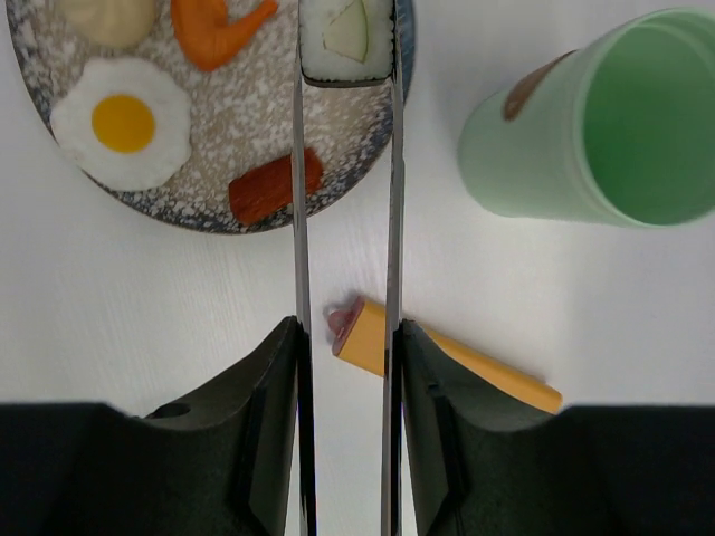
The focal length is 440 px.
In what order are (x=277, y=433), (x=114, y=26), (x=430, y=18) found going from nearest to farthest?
(x=277, y=433) → (x=114, y=26) → (x=430, y=18)

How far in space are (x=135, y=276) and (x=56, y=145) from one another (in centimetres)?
10.8

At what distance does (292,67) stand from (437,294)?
212 millimetres

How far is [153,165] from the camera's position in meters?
0.309

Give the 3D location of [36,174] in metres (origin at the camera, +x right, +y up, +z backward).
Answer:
(-0.235, 0.071, -0.314)

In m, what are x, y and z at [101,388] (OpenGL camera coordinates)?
(-0.208, -0.093, -0.347)

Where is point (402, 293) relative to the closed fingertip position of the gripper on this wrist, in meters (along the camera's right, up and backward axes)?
(0.039, 0.002, -0.218)

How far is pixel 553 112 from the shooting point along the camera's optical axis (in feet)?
0.732

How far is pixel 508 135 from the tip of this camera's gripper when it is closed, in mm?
188

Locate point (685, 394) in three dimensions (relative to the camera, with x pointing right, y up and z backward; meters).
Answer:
(0.321, -0.121, -0.424)

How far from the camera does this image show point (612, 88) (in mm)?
278

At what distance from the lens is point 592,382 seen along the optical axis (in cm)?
40.7

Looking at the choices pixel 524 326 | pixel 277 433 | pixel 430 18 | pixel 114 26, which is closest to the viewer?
pixel 277 433

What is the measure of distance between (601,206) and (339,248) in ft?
0.639

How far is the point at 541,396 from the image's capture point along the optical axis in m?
0.372

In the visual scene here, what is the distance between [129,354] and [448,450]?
341 mm

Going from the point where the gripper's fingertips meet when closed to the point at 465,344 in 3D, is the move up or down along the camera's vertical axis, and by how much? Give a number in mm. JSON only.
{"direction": "down", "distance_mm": 44}

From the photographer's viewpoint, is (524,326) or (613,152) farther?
(524,326)

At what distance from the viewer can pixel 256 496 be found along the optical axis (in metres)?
0.074

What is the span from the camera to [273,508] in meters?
0.090

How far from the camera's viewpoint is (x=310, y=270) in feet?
1.159

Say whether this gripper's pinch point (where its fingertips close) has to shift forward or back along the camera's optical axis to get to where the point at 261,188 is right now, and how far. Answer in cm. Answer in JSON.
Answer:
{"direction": "forward", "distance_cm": 16.3}

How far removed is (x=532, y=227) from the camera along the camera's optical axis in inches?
14.67

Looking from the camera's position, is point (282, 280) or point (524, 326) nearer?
point (282, 280)

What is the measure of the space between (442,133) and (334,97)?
0.298 ft

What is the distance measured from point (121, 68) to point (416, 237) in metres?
0.247

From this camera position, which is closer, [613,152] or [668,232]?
[613,152]
